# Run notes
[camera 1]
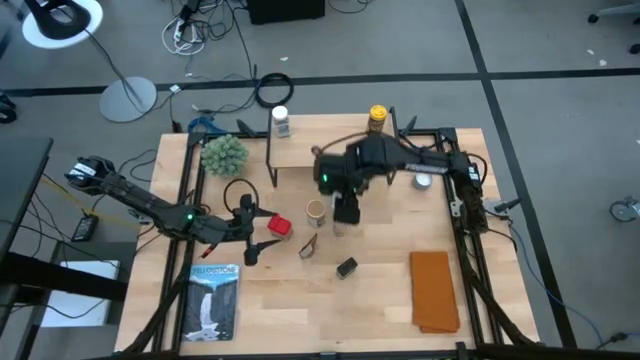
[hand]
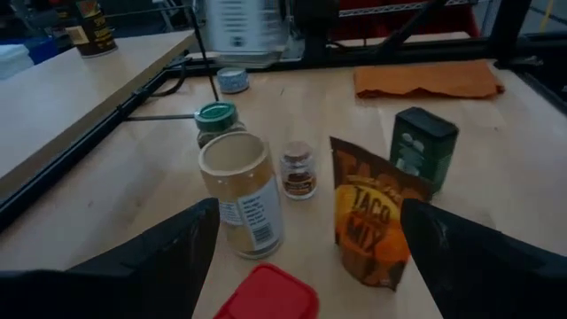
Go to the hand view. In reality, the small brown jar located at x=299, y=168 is 3.8 centimeters wide.
